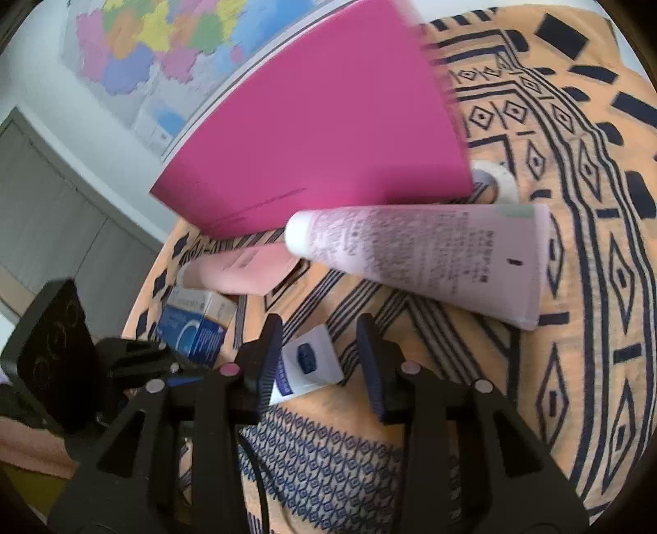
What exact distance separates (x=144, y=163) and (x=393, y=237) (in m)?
0.945

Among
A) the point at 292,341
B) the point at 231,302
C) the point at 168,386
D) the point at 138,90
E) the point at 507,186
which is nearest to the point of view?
the point at 168,386

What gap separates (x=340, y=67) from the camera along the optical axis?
0.255 feet

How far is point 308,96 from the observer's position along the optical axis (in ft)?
0.310

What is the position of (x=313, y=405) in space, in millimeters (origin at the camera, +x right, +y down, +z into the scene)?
(-2, 76, 114)

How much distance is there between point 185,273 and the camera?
0.796ft

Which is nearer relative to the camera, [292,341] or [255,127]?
[255,127]

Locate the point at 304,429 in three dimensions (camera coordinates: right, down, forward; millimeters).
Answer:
(-7, 88, 108)

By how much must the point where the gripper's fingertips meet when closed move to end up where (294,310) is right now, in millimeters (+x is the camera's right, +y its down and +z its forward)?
(-17, -3, 32)

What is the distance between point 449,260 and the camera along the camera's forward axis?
93 millimetres

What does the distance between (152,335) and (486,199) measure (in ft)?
1.339

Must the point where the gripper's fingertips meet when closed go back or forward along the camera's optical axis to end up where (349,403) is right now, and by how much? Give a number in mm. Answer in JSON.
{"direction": "back", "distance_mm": 25}

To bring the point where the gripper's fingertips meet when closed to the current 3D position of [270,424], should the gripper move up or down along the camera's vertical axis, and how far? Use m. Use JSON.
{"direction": "down", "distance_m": 0.060}

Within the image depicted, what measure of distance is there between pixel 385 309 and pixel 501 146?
0.441ft

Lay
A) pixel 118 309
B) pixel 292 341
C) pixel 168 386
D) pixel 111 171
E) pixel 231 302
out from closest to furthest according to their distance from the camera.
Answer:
pixel 168 386
pixel 292 341
pixel 231 302
pixel 111 171
pixel 118 309

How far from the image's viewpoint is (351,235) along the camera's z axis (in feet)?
0.412

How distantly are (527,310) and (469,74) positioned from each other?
0.264 meters

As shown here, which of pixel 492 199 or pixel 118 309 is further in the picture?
pixel 118 309

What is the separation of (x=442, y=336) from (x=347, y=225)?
0.072 meters

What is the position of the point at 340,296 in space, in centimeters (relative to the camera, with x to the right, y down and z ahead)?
(1.3, 2.2, 14.5)

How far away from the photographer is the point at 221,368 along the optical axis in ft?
0.250

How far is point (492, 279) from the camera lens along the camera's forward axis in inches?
3.21

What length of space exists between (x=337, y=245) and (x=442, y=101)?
0.087m

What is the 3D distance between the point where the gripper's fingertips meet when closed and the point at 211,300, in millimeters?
102

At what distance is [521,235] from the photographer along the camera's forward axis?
0.250 feet

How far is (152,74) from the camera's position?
0.361m
